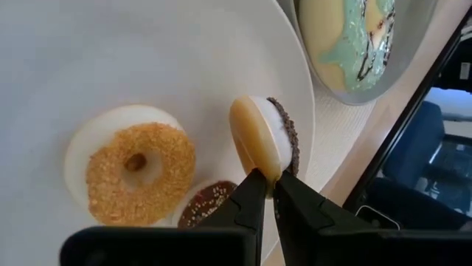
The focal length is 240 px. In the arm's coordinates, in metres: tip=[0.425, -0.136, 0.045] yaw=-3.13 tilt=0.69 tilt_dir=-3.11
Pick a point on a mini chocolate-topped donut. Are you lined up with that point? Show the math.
Mini chocolate-topped donut: at (265, 144)
Going straight down, the gripper lands at: (217, 153)
Offset right in the picture ~ -0.004 m
Offset up in the picture ~ 0.019 m
Picture right, in the arm's axes = (cos(yaw), sin(yaw)) = (cos(-3.13), sin(-3.13)) = (-1.000, -0.012)
Picture up, in the arm's axes = (-sin(yaw), cos(yaw)) = (0.012, -1.000)
Move = offset right * picture right + offset up * picture up = -0.004 * (-1.000, -0.012) + 0.019 * (0.012, -1.000) = (0.004, -0.019) m
Target = tip + move = (0.425, -0.136) + (0.004, -0.019) = (0.429, -0.155) m
Distance to move = sqrt(0.004**2 + (-0.019)**2) = 0.019 m
Lined up (within 0.02 m)? 0.019 < 0.02, so yes
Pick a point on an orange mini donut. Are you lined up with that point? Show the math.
Orange mini donut: at (140, 171)
Going straight down, the gripper lands at: (217, 153)
Offset right in the picture ~ -0.044 m
Offset up in the picture ~ 0.008 m (measured in the arm's xy plane; from this camera angle, the point appears below the landing spot)
Picture right, in the arm's axes = (cos(yaw), sin(yaw)) = (cos(-3.13), sin(-3.13)) = (-1.000, -0.012)
Picture up, in the arm's axes = (-sin(yaw), cos(yaw)) = (0.012, -1.000)
Move = offset right * picture right + offset up * picture up = -0.044 * (-1.000, -0.012) + 0.008 * (0.012, -1.000) = (0.044, -0.007) m
Target = tip + move = (0.425, -0.136) + (0.044, -0.007) = (0.469, -0.143) m
Distance to move = sqrt(0.044**2 + (-0.007)**2) = 0.045 m
Lined up (within 0.02 m)? 0.045 >= 0.02, so no
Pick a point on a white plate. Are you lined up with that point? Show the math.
White plate: at (44, 66)
Going straight down, the gripper lands at: (217, 153)
Offset right in the picture ~ -0.066 m
Offset up in the picture ~ 0.051 m
Picture right, in the arm's axes = (cos(yaw), sin(yaw)) = (cos(-3.13), sin(-3.13)) = (-1.000, -0.012)
Picture up, in the arm's axes = (-sin(yaw), cos(yaw)) = (0.012, -1.000)
Move = offset right * picture right + offset up * picture up = -0.066 * (-1.000, -0.012) + 0.051 * (0.012, -1.000) = (0.067, -0.050) m
Target = tip + move = (0.425, -0.136) + (0.067, -0.050) = (0.492, -0.186) m
Distance to move = sqrt(0.067**2 + (-0.050)**2) = 0.084 m
Lined up (within 0.02 m)? 0.084 >= 0.02, so no
